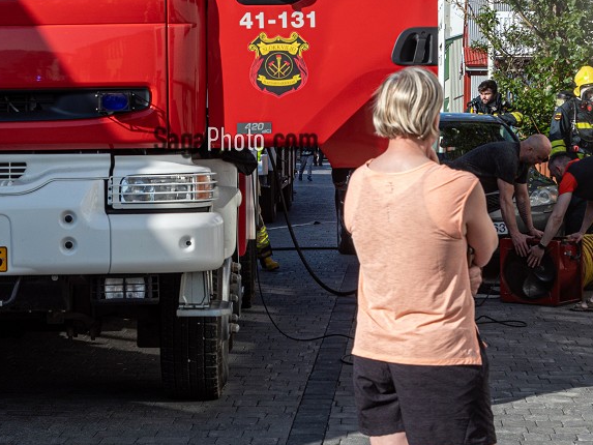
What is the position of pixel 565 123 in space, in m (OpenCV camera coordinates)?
(2.90, -1.07, 17.11)

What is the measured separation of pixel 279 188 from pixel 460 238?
1237cm

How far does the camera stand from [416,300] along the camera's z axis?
451 centimetres

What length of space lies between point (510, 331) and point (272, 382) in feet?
9.12

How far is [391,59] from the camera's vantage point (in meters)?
7.99

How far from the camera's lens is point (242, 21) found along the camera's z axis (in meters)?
7.95

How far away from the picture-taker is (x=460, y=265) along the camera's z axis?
453 cm

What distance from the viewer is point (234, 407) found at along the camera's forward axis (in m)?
8.37

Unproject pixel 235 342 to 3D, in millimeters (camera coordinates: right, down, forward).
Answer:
(-419, 816, 10836)

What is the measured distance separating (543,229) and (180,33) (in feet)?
21.8

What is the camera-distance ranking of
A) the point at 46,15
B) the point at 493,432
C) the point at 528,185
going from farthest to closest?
the point at 528,185
the point at 46,15
the point at 493,432

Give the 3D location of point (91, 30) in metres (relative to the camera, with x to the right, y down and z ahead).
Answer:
(-0.97, -0.91, 7.40)

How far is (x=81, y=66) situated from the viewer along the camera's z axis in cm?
742

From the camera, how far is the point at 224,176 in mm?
8224

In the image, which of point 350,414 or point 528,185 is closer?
point 350,414

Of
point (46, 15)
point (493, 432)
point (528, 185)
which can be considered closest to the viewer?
point (493, 432)

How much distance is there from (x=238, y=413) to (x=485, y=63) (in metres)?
32.1

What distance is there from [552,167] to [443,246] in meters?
9.48

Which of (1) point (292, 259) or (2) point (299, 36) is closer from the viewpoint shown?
(2) point (299, 36)

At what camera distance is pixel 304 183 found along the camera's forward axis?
3120 cm

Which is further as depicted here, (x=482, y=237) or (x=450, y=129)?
(x=450, y=129)

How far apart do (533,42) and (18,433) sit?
1868cm

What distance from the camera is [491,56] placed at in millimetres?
26446
